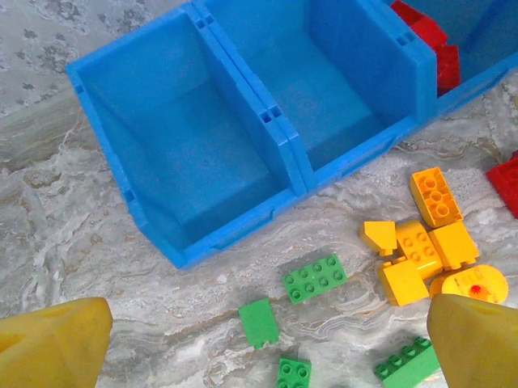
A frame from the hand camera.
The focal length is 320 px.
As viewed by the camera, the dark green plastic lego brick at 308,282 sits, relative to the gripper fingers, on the right.
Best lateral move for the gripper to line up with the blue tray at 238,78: left.
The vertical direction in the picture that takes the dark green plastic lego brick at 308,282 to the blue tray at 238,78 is up.
